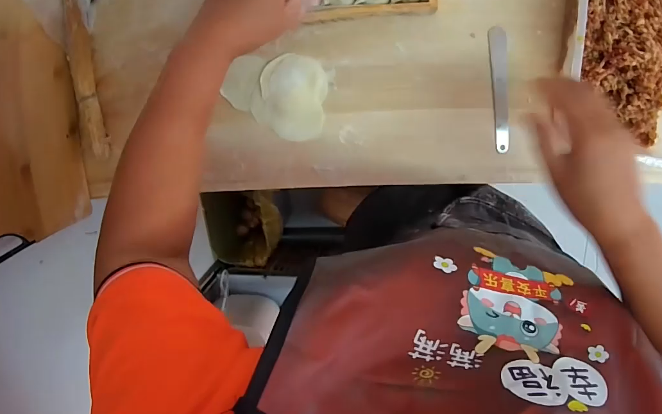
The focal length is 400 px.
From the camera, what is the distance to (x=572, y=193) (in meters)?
0.27

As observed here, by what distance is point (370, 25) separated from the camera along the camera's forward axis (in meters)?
0.44

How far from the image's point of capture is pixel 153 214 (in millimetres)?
324

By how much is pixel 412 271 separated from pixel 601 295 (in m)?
0.16

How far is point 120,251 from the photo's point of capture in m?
0.32

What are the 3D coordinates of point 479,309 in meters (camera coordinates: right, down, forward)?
(0.098, 0.069, 0.245)

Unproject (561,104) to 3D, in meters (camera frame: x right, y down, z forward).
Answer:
(0.188, -0.088, 0.280)

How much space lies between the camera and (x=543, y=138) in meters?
0.29

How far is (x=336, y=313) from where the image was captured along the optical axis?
22.3 cm

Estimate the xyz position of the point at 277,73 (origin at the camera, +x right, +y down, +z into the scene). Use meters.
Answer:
(-0.070, -0.167, 0.474)

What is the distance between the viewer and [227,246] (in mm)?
1183

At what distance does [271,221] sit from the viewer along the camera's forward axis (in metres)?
1.11

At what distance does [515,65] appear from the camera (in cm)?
41.5
